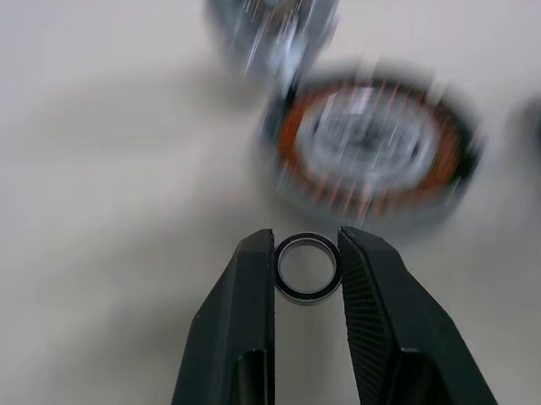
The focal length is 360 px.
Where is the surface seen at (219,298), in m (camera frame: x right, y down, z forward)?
(-0.010, 0.018, 0.068)

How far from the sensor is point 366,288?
70 mm

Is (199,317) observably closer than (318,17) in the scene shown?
Yes

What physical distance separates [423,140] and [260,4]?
8.7 centimetres

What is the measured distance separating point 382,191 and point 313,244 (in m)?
0.032

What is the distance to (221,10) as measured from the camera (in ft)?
0.441

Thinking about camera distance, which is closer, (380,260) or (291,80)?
(380,260)

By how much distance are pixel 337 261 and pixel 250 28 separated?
9.9 cm

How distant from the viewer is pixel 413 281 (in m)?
0.070

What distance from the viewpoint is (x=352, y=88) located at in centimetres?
16.7

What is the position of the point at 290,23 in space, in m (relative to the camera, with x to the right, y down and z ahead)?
(0.009, -0.080, 0.160)

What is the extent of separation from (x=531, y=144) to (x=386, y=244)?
0.449 feet

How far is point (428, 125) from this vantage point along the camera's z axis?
0.152 meters

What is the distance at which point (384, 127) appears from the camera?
15.1cm

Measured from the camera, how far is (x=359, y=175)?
0.136 m

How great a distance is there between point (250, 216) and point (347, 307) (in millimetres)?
75

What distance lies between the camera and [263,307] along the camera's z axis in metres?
0.064

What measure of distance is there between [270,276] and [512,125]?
0.557 ft

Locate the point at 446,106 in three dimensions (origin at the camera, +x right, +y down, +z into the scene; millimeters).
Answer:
(79, -44, 160)

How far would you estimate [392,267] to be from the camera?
7.3cm

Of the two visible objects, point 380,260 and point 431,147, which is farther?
point 431,147
